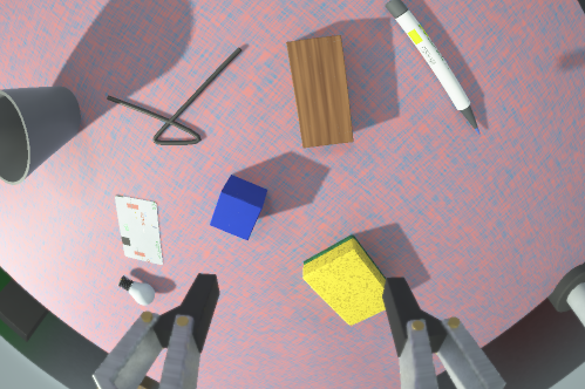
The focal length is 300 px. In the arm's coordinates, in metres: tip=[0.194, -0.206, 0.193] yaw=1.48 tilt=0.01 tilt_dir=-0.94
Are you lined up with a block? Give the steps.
Block: at (238, 207)
Going straight down, the gripper lands at: (305, 162)
Error right in the image ≈ -0.055 m
Error up in the image ≈ -0.028 m
Image right, in the arm's axes = (cos(yaw), sin(yaw)) = (cos(1.48), sin(1.48)) = (0.091, 0.996)
Image up, in the arm's axes = (-sin(yaw), cos(yaw)) = (-0.996, 0.091)
Move = error right * image right + error up * image up = -0.055 * (0.091, 0.996) + (-0.028) * (-0.996, 0.091) = (0.023, -0.057) m
Target = tip + move = (0.194, -0.206) + (0.023, -0.057) = (0.217, -0.263) m
Length of the move = sqrt(0.023^2 + (-0.057)^2) = 0.061 m
Lined up (within 0.02 m)? 0.061 >= 0.02, so no
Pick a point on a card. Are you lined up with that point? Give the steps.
Card: at (140, 229)
Going straight down, the gripper lands at: (305, 162)
Error right in the image ≈ -0.184 m
Error up in the image ≈ -0.080 m
Image right, in the arm's axes = (cos(yaw), sin(yaw)) = (cos(1.48), sin(1.48)) = (0.091, 0.996)
Image up, in the arm's axes = (-sin(yaw), cos(yaw)) = (-0.996, 0.091)
Move = error right * image right + error up * image up = -0.184 * (0.091, 0.996) + (-0.080) * (-0.996, 0.091) = (0.063, -0.191) m
Target = tip + move = (0.194, -0.206) + (0.063, -0.191) = (0.257, -0.397) m
Length of the move = sqrt(0.063^2 + (-0.191)^2) = 0.201 m
Lined up (within 0.02 m)? 0.201 >= 0.02, so no
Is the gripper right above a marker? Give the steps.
Marker: at (432, 57)
Going straight down, the gripper lands at: (305, 162)
Error right in the image ≈ 0.101 m
Error up in the image ≈ 0.102 m
Image right, in the arm's axes = (cos(yaw), sin(yaw)) = (cos(1.48), sin(1.48)) = (0.091, 0.996)
Image up, in the arm's axes = (-sin(yaw), cos(yaw)) = (-0.996, 0.091)
Move = error right * image right + error up * image up = 0.101 * (0.091, 0.996) + 0.102 * (-0.996, 0.091) = (-0.092, 0.110) m
Target = tip + move = (0.194, -0.206) + (-0.092, 0.110) = (0.102, -0.096) m
Length of the move = sqrt((-0.092)^2 + 0.110^2) = 0.143 m
Lined up (within 0.02 m)? 0.143 >= 0.02, so no
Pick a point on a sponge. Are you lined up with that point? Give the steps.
Sponge: at (347, 280)
Going straight down, the gripper lands at: (305, 162)
Error right in the image ≈ 0.046 m
Error up in the image ≈ -0.113 m
Image right, in the arm's axes = (cos(yaw), sin(yaw)) = (cos(1.48), sin(1.48)) = (0.091, 0.996)
Image up, in the arm's axes = (-sin(yaw), cos(yaw)) = (-0.996, 0.091)
Move = error right * image right + error up * image up = 0.046 * (0.091, 0.996) + (-0.113) * (-0.996, 0.091) = (0.117, 0.036) m
Target = tip + move = (0.194, -0.206) + (0.117, 0.036) = (0.311, -0.170) m
Length of the move = sqrt(0.117^2 + 0.036^2) = 0.122 m
Lined up (within 0.02 m)? 0.122 >= 0.02, so no
